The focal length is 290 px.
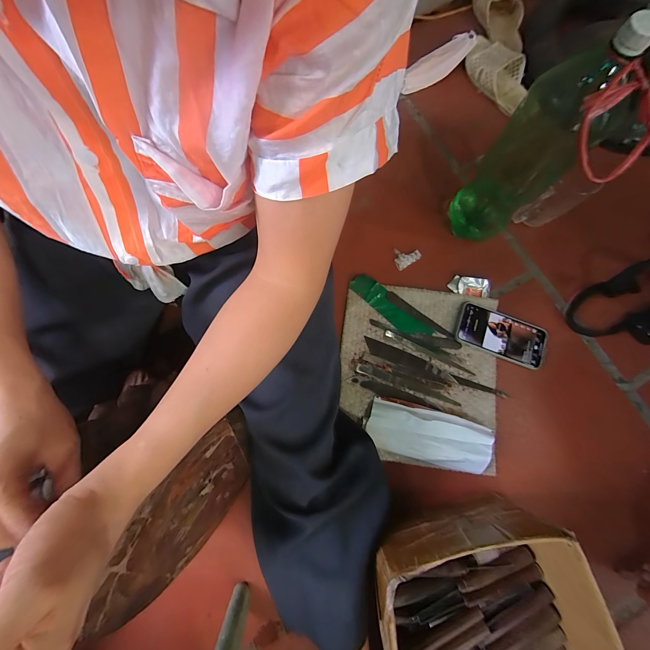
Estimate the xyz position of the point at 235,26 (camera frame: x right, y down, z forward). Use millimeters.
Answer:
(-41, -136, 134)

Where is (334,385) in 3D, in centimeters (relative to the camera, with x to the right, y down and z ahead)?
(1.2, 8.0, 38.6)

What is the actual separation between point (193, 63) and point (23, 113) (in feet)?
0.409

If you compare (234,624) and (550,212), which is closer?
(234,624)

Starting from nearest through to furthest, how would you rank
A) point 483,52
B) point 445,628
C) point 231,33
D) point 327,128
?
point 231,33, point 327,128, point 445,628, point 483,52

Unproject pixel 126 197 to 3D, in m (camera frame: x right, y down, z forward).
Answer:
(-0.164, -0.105, 0.243)

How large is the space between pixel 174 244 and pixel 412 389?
16.31 inches

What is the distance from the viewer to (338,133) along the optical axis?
168mm

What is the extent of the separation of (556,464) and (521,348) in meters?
0.196

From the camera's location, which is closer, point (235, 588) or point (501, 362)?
point (235, 588)

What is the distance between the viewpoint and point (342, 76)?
0.473 feet

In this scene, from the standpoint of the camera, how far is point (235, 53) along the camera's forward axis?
0.139 metres

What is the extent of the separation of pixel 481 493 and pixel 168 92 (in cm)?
60.0

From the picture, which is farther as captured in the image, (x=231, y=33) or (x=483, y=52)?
(x=483, y=52)

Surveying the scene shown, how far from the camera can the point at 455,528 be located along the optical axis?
0.376 meters

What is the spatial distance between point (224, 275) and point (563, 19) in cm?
86.5

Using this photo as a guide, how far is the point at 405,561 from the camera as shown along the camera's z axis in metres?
0.331

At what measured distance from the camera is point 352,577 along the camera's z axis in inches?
14.20

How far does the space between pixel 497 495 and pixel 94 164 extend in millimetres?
635

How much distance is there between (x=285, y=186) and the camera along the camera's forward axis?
18.6 centimetres

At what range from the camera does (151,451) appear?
19.9cm

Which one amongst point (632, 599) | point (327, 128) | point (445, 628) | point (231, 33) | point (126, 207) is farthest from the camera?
point (632, 599)

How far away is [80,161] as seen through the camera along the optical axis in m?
0.215
